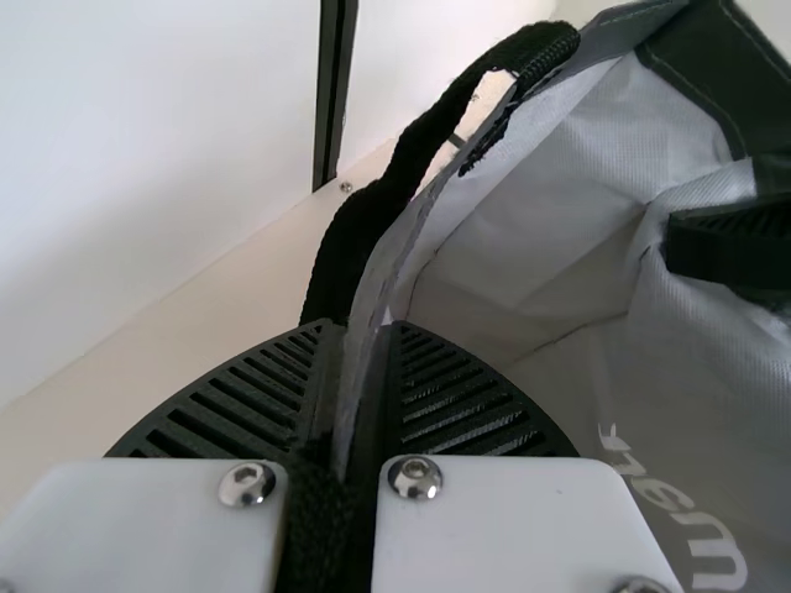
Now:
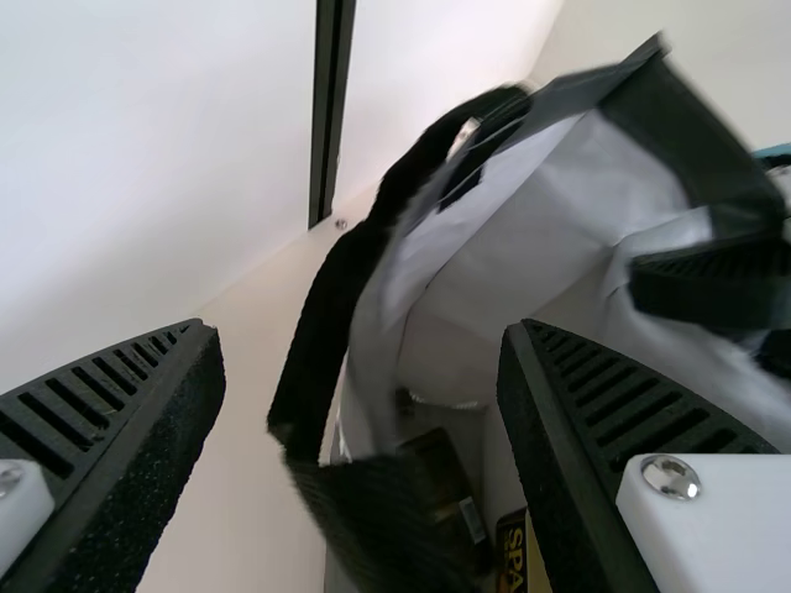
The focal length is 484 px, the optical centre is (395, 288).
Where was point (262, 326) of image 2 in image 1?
[264, 293]
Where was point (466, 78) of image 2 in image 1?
[477, 39]
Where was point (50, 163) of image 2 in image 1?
[40, 113]
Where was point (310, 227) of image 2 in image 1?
[314, 190]
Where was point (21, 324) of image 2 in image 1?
[17, 284]
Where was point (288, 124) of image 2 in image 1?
[292, 80]
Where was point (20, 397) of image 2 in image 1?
on the gripper
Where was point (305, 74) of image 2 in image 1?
[310, 27]
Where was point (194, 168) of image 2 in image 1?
[194, 125]
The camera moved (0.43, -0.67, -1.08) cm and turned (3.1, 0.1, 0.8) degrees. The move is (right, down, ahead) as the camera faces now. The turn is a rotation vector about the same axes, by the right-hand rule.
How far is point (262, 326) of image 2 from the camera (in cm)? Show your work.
Match in image 1: (264, 293)
Lens distortion: small
With the camera's turn undone = (264, 293) rotated by (-3.1, -0.1, -0.8) degrees = (263, 321)
Disparity in y = 321 - 326 = -5 px, too small to triangulate
Estimated depth ≈ 49.4 cm
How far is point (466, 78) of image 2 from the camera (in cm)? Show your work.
Match in image 1: (477, 39)
Lens distortion: small
With the camera's turn undone = (477, 39) rotated by (-3.1, -0.1, -0.8) degrees = (471, 70)
Disparity in y = 70 - 78 = -8 px, too small to triangulate
Estimated depth ≈ 63.7 cm
